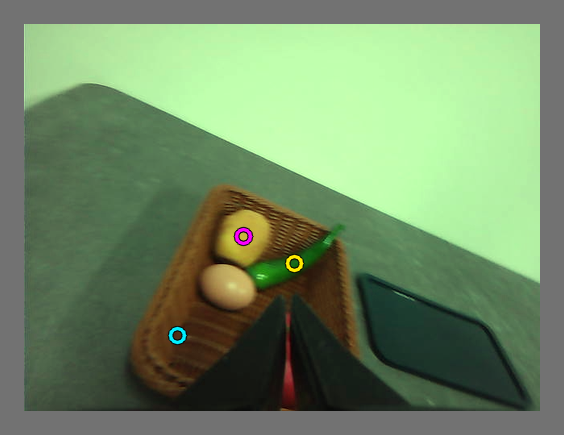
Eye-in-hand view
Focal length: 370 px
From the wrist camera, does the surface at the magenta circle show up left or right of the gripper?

left

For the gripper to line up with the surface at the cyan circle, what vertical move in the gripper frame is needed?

146 millimeters down

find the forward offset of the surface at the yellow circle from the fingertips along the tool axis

approx. 299 millimeters

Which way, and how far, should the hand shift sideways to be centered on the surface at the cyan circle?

101 millimeters to the left

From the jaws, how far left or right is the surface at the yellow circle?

7 millimeters to the right

